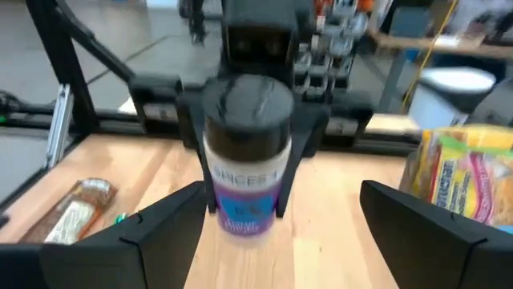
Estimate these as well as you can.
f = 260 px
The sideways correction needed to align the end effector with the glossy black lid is 1.5 centimetres to the left.
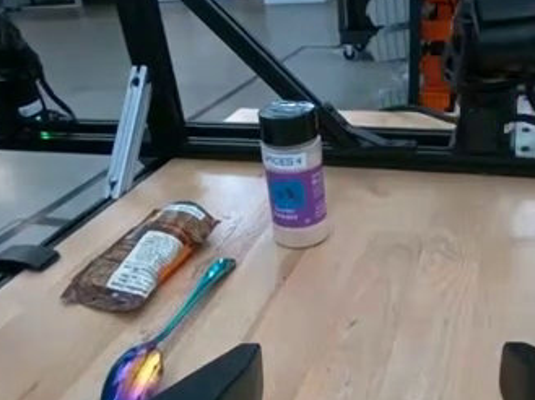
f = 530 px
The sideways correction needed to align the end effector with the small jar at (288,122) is 4.1 centimetres to the left.
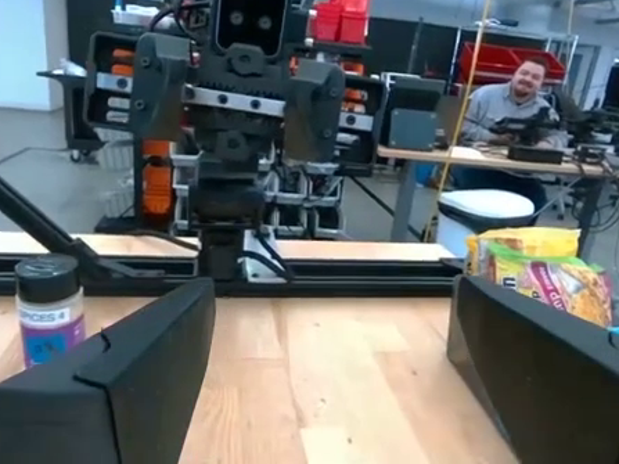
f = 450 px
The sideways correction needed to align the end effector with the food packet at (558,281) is 24.1 centimetres to the right.
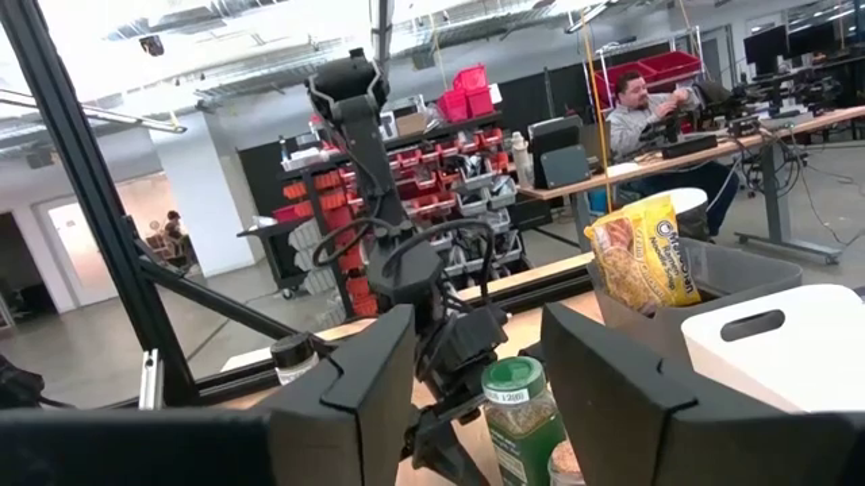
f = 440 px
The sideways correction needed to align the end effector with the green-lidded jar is 4.9 centimetres to the right.
